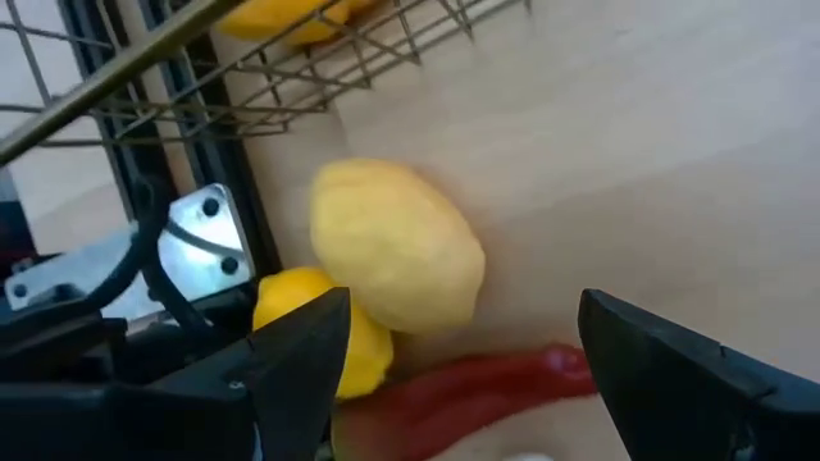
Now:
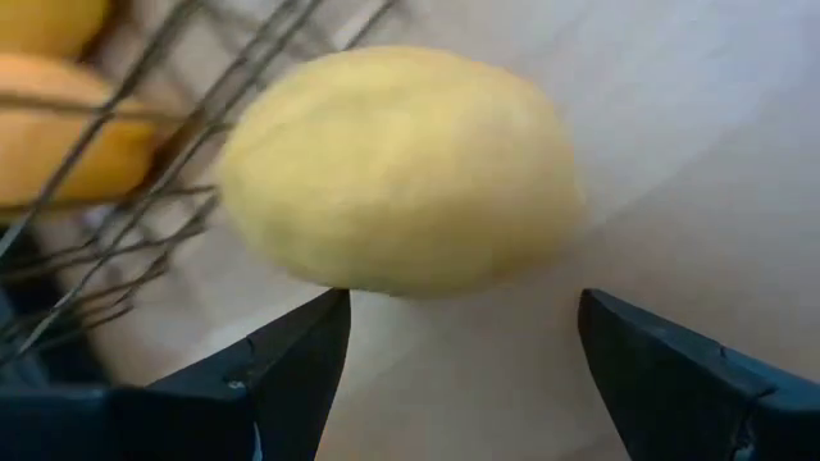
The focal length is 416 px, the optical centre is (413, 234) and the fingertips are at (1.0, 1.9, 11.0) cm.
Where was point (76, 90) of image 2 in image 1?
out of view
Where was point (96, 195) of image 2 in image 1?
[302, 39]
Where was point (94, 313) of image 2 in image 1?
[257, 124]
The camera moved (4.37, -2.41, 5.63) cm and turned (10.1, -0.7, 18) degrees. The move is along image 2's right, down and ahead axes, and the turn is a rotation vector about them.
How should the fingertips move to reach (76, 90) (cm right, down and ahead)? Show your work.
Match in image 1: out of view, so can't triangulate
Depth ≈ 13.4 cm
Right of the camera ≈ -11.0 cm
Down from the camera ≈ -4.7 cm
From the fingertips = (right, down, depth) - fingertips = (-11.0, -4.7, 13.4) - (1.0, 1.9, 11.0) = (-12.0, -6.6, 2.4) cm
Between the fingers? no
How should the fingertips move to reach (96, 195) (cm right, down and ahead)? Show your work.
Match in image 1: (302, 39)
Lens distortion: small
With the camera's turn undone = (302, 39) rotated by (-10.1, 0.7, -18) degrees = (273, 161)
Parallax in x = 273 - 96 = 177 px
Pixels from centre = 273 - 413 = -140 px
Depth = (focal length · move right - pixels from centre · move ahead) / parallax = (416 · 4.37 - (-140) · 5.63) / 177 = (1817.92 - (-788.2)) / 177 = 2606.12 / 177 = 14.7 cm
Right of the camera ≈ -11.4 cm
Down from the camera ≈ -1.4 cm
From the fingertips = (right, down, depth) - fingertips = (-11.4, -1.4, 14.7) - (1.0, 1.9, 11.0) = (-12.4, -3.3, 3.7) cm
Between the fingers? no
